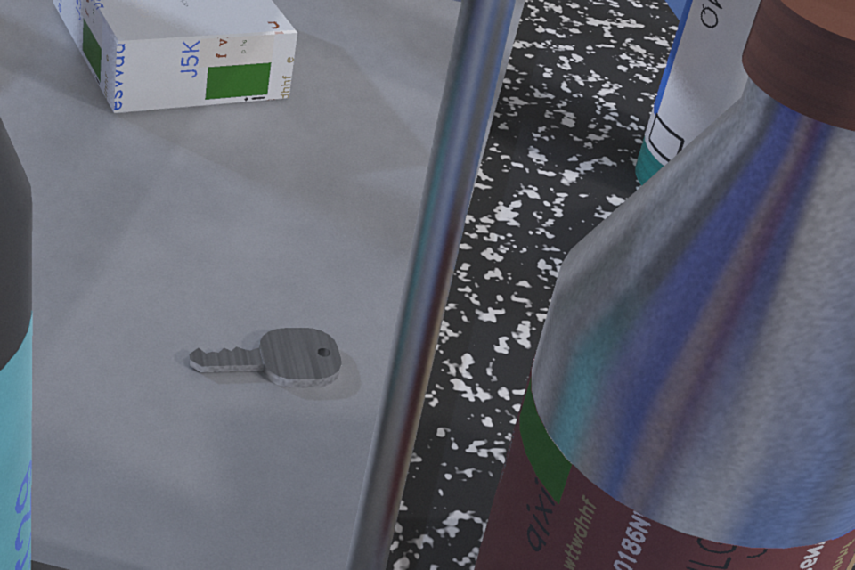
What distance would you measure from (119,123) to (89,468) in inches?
6.88

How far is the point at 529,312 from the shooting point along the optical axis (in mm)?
463

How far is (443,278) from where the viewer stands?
0.266 meters

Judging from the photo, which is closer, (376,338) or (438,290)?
(438,290)

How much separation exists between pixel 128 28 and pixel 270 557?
0.748 ft

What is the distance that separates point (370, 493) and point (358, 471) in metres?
0.081

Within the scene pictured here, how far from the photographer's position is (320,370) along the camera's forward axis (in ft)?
1.336

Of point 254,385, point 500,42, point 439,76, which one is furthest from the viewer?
point 439,76

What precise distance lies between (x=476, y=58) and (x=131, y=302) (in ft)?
0.703

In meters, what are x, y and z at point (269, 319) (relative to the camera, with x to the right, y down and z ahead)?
(-0.049, 0.011, 0.428)

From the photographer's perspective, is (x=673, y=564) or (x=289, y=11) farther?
(x=289, y=11)

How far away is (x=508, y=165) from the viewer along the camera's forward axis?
536 mm

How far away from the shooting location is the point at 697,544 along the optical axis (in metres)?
0.223

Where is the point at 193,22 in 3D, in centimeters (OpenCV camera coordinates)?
(-8.6, -9.6, 51.0)

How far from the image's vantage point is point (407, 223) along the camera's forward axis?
1.584 ft

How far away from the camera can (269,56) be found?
52.0cm

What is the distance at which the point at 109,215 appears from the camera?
456 millimetres
